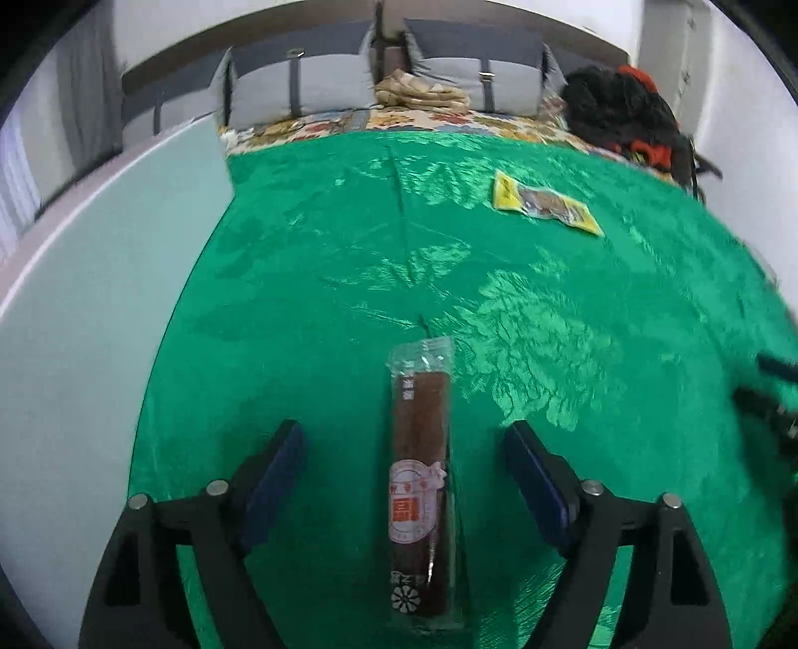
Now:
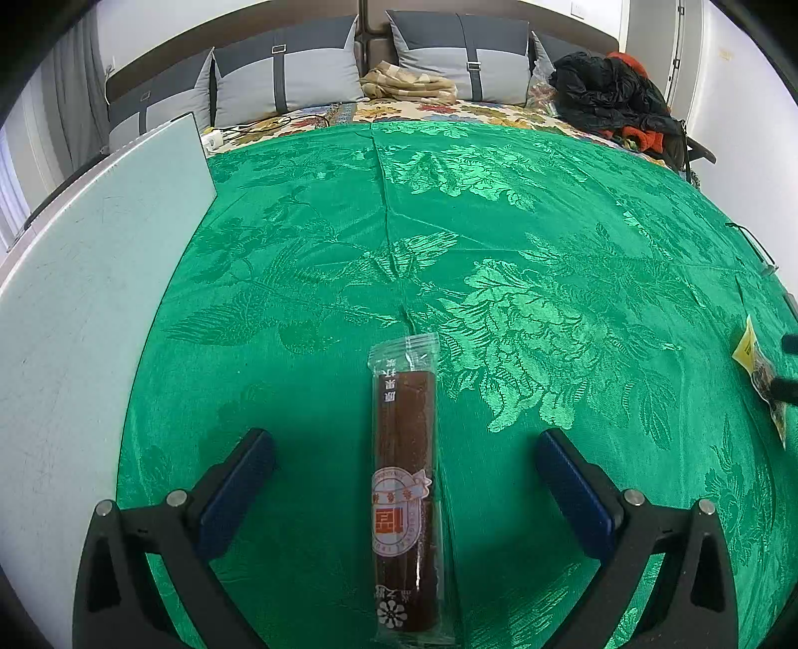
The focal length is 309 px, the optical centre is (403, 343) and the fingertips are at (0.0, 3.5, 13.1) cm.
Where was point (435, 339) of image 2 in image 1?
[450, 343]
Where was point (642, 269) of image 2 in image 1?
[645, 283]
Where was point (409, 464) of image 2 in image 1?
[426, 457]
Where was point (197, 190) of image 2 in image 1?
[216, 190]
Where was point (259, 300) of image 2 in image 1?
[280, 300]
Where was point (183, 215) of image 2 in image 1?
[203, 213]
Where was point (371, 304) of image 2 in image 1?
[389, 309]
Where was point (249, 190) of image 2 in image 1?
[268, 193]
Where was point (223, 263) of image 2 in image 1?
[244, 262]
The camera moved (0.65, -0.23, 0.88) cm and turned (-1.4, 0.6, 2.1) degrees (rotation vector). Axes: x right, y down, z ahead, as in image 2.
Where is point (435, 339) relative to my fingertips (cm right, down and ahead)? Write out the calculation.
Match in image 1: (450, 343)
Lens distortion: small
With the camera's turn undone = (450, 343) rotated by (1.4, -0.6, -2.1) degrees = (447, 334)
Disparity in x = 447 − 435 = 12 px
Pixels from centre = 447 − 403 = 44 px
Depth = (focal length × move right − pixels from centre × move ahead) / disparity = (309 × 0.65 − 44 × 0.88) / 12 = (200.85 − 38.72) / 12 = 162.13 / 12 = 13.5 cm
Right of the camera = (x − centre x) × depth / focal length = (435 − 403) × 13.5 / 309 = 1.4 cm
Down from the camera = (y − centre y) × depth / focal length = (339 − 343) × 13.5 / 309 = -0.2 cm
Offset = (right, down, depth) − fingertips = (1.4, -0.2, 13.5) − (0.0, 3.5, 13.1) = (1.4, -3.7, 0.4) cm
Would closing now pinch that exact spot? no
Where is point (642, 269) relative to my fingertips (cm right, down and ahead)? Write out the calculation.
Match in image 1: (645, 283)
Lens distortion: too large to triangulate
Estimated depth ≈ 17.6 cm
Right of the camera ≈ 18.0 cm
Down from the camera ≈ -5.6 cm
Offset = (right, down, depth) − fingertips = (18.0, -5.6, 17.6) − (0.0, 3.5, 13.1) = (18.0, -9.1, 4.5) cm
Would closing now pinch that exact spot? no
